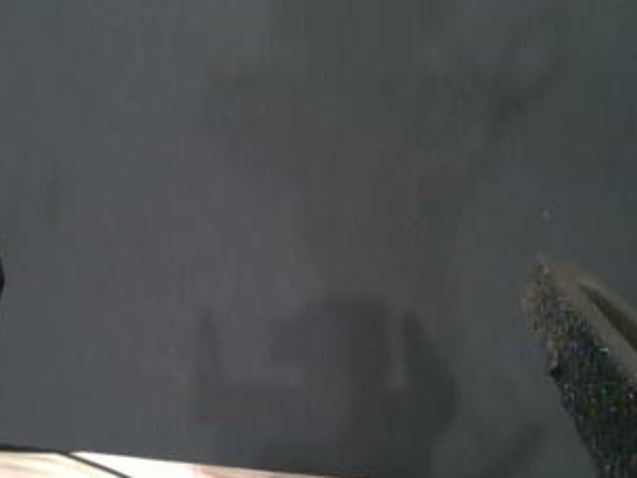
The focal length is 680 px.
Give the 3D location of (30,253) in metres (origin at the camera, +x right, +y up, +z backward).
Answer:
(-0.161, -0.008, -0.360)

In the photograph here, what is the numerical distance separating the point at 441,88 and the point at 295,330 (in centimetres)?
14.2

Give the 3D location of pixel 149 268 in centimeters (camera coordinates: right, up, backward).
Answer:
(-9.2, -1.6, -35.9)

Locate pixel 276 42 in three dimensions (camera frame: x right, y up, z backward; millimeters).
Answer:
(-23, 101, -361)

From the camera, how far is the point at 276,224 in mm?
358

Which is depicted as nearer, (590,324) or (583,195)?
(590,324)

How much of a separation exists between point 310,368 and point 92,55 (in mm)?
206

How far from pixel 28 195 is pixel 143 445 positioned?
0.504ft

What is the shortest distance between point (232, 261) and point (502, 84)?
0.523 feet

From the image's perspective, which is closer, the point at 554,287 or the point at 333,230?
the point at 554,287

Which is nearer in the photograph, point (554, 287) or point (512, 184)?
point (554, 287)

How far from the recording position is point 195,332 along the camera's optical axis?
0.357 m

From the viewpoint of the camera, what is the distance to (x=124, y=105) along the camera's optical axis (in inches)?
14.25

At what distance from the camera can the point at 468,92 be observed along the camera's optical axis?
1.171 feet

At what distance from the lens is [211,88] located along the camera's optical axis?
1.185 ft

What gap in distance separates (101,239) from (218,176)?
0.239 feet

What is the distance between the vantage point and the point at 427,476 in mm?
351

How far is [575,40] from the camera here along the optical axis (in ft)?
1.168

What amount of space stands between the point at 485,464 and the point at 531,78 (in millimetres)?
192

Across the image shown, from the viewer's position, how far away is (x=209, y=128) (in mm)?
360

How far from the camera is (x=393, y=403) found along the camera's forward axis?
13.89 inches
